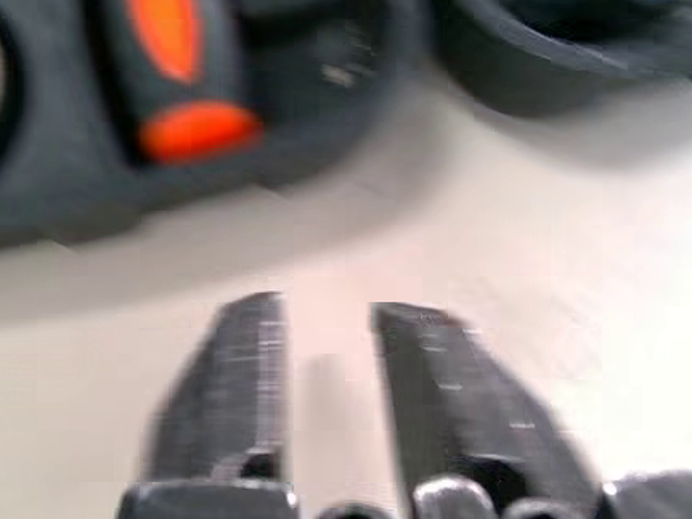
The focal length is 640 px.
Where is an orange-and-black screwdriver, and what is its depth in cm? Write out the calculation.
Position in the image: (167, 20)
Endpoints: (109, 48), (231, 16)
Size in pixels = √((231 − 109)² + (48 − 16)²) = 126 px
Real size ≈ 2.9 cm
Depth = focal length × real size ÷ size in pixels = 640 × 2.9 ÷ 126 = 14.7 cm
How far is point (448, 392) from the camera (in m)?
0.076
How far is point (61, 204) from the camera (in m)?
0.135
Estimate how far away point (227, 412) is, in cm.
7.2
